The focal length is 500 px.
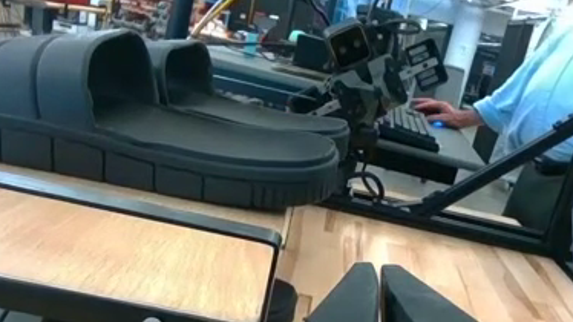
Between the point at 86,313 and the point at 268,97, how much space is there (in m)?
0.907

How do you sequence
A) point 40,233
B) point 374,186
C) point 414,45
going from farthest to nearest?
point 374,186, point 414,45, point 40,233

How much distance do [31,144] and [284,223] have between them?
13.5 centimetres

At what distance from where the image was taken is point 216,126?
1.042 feet

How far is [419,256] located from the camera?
0.617m

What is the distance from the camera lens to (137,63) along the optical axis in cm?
33.0

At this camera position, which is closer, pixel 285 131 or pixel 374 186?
pixel 285 131

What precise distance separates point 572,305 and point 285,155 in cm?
47.5

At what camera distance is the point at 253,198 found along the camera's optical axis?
26.6cm

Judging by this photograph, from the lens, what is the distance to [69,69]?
26.0 centimetres

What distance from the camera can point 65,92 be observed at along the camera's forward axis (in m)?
0.260

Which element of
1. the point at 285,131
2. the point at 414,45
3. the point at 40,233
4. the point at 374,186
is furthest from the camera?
the point at 374,186

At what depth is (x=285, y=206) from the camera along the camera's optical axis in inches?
10.88

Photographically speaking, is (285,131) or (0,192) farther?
(285,131)

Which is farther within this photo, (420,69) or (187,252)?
(420,69)

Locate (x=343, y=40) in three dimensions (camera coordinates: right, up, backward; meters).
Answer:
(0.067, 0.135, -0.570)

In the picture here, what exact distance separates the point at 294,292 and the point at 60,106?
268 millimetres

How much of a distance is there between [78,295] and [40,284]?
0.045ft

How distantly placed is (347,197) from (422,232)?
0.121 m

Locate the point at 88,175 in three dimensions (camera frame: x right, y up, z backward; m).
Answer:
(-0.102, -0.008, -0.267)

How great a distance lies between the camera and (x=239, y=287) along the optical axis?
188mm

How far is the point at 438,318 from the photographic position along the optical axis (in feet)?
0.240

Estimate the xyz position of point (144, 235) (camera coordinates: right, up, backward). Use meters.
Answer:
(-0.060, -0.032, -0.215)
